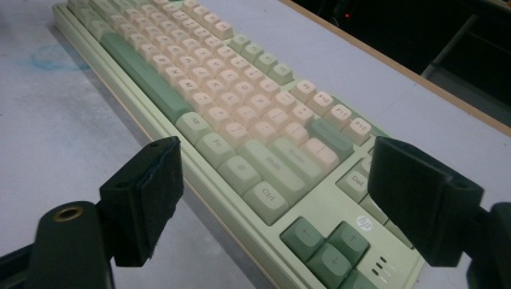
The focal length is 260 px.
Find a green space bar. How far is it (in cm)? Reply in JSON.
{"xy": [165, 98], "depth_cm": 18.6}
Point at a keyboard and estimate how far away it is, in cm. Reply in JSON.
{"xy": [277, 141], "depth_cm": 18.1}
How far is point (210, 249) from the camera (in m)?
0.15
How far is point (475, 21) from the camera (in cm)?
123.1
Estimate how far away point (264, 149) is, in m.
0.17
